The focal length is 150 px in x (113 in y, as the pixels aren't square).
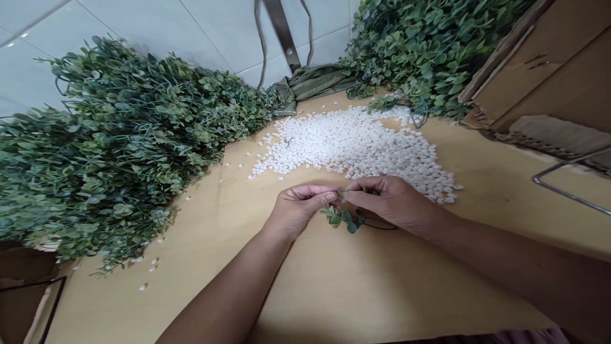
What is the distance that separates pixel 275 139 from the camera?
362 millimetres

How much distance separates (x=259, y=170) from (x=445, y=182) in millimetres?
306

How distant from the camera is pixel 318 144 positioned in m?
0.301

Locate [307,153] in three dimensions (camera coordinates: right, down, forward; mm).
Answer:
(14, -52, 299)

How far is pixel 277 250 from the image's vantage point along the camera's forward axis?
6.89 inches

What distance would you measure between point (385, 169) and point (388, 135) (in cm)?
9.5

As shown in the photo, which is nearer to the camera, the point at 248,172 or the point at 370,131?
the point at 370,131

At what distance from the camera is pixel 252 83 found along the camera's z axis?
41.6cm

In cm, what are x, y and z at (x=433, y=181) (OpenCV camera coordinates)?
(18.1, 1.5, 20.4)

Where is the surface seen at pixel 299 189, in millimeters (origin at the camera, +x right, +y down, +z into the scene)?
(-1, 30, 200)

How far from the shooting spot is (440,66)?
9.74 inches

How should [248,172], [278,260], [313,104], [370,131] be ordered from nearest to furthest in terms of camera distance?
[278,260]
[370,131]
[248,172]
[313,104]

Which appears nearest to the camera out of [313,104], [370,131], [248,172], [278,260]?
[278,260]

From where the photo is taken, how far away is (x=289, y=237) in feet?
0.597

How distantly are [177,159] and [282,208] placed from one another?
1.148ft

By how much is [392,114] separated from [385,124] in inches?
1.26

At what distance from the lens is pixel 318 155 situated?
0.287 meters

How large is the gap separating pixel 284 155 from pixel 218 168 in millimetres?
198

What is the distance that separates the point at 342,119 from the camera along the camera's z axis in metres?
0.321

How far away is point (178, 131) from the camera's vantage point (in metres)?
0.334

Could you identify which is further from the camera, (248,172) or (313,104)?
(313,104)

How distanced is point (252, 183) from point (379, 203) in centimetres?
24.1
